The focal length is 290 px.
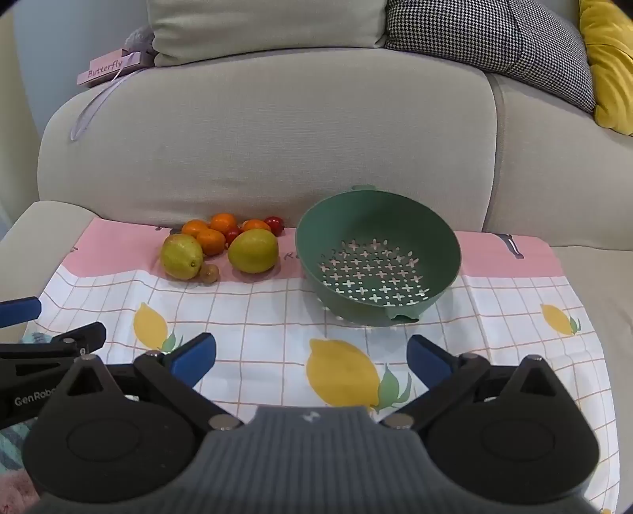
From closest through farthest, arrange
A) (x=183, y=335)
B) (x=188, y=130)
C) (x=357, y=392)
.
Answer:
(x=357, y=392) < (x=183, y=335) < (x=188, y=130)

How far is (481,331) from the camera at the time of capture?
30.7cm

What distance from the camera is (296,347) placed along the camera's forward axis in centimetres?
31.3

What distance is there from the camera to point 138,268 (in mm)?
378

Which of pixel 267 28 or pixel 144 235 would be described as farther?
pixel 144 235

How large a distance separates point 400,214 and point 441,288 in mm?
129

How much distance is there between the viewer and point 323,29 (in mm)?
345

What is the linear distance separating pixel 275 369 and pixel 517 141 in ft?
1.652

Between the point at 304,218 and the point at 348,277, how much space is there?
0.096 m

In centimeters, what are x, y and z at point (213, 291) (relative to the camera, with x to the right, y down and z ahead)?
(-13.4, 2.9, 36.6)

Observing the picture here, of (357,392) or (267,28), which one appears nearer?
(357,392)

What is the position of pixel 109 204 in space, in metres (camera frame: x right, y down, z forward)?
(-0.397, -0.125, 0.453)

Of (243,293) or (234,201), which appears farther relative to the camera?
(234,201)

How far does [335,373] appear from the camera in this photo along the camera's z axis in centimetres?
29.4

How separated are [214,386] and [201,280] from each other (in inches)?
6.03

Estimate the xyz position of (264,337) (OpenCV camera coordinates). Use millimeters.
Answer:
(-59, 76, 320)

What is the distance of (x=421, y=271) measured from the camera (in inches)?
14.81

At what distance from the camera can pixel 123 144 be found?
0.398m

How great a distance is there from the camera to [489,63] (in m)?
0.345

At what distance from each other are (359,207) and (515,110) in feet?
1.091

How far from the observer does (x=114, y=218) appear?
46.9cm

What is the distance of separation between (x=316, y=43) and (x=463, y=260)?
1.320 ft

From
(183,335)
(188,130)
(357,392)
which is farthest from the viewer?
(188,130)
